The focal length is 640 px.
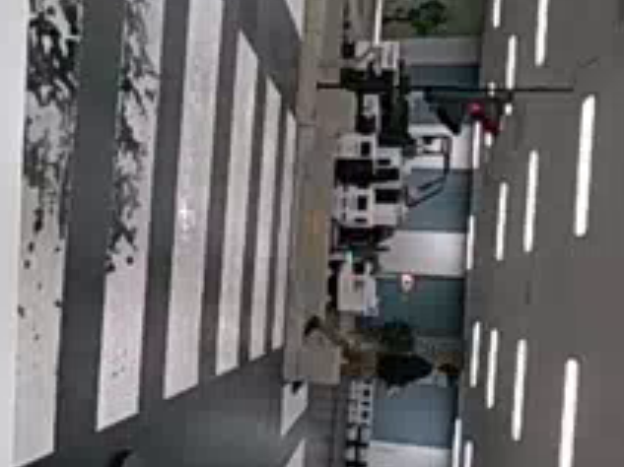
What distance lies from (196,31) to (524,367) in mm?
6392

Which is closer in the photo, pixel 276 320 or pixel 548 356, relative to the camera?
pixel 276 320

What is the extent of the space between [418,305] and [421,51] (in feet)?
17.558

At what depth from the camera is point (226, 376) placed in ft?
13.831

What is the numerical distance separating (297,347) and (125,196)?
425.9 centimetres

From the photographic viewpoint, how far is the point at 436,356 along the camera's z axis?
1356.1 cm

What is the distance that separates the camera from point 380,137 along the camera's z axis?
9980 mm

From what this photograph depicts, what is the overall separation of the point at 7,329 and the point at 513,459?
8.662 m

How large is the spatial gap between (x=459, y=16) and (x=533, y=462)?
387.44 inches

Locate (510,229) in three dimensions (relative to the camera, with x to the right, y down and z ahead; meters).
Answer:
(2.831, -0.043, 9.904)

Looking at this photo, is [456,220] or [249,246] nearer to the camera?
[249,246]

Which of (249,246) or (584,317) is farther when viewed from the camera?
(584,317)

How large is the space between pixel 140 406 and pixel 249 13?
9.285 ft

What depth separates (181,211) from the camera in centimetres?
322.1

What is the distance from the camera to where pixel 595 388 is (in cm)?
549.2

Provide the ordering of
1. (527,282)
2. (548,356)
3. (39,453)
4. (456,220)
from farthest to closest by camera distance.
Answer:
(456,220), (527,282), (548,356), (39,453)

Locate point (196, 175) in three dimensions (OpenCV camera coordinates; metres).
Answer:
(-0.631, -0.311, 3.457)

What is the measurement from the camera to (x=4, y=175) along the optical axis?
0.535m

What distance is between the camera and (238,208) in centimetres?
437.0

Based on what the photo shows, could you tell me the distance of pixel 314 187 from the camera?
7.241 metres

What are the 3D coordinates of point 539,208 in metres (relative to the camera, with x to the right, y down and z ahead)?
(2.675, -0.282, 8.192)

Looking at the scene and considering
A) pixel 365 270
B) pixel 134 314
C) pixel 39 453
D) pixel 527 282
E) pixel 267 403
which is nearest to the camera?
pixel 39 453

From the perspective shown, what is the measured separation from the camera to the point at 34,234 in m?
1.871
